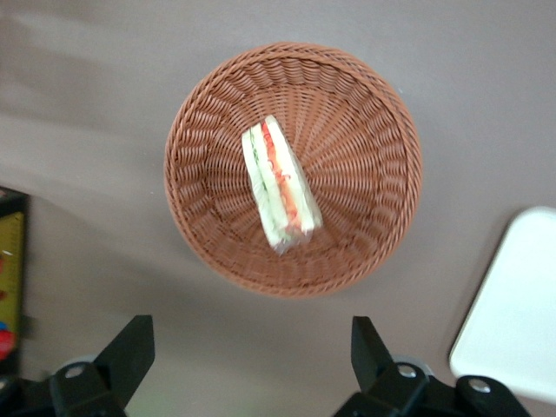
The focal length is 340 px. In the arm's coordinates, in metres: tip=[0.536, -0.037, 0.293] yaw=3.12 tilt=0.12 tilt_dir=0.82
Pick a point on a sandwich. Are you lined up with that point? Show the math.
Sandwich: pixel (280, 187)
Spot straight below the gripper: (280, 223)
Error right in the image ≈ -0.002 m
Error up in the image ≈ 0.032 m
Image right, in the arm's axes = (cos(yaw), sin(yaw)) = (cos(3.12), sin(3.12)) = (-1.000, 0.022)
Image up, in the arm's axes = (-sin(yaw), cos(yaw)) = (-0.022, -1.000)
Move = error right * image right + error up * image up = -0.002 * (-1.000, 0.022) + 0.032 * (-0.022, -1.000) = (0.001, -0.032) m
Goal = tip + move = (0.536, -0.037) + (0.001, -0.032) = (0.537, -0.069) m
Length of the move = sqrt(0.001^2 + (-0.032)^2) = 0.032 m
Lined up (within 0.02 m)? 0.032 >= 0.02, so no
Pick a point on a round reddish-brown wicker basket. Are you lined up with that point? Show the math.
Round reddish-brown wicker basket: pixel (365, 104)
Spot straight below the gripper: (280, 223)
Error right in the image ≈ 0.091 m
Error up in the image ≈ 0.114 m
Image right, in the arm's axes = (cos(yaw), sin(yaw)) = (cos(3.12), sin(3.12)) = (-1.000, 0.022)
Image up, in the arm's axes = (-sin(yaw), cos(yaw)) = (-0.022, -1.000)
Move = error right * image right + error up * image up = 0.091 * (-1.000, 0.022) + 0.114 * (-0.022, -1.000) = (-0.094, -0.112) m
Goal = tip + move = (0.536, -0.037) + (-0.094, -0.112) = (0.442, -0.149) m
Length of the move = sqrt((-0.094)^2 + (-0.112)^2) = 0.146 m
Lined up (within 0.02 m)? 0.146 >= 0.02, so no
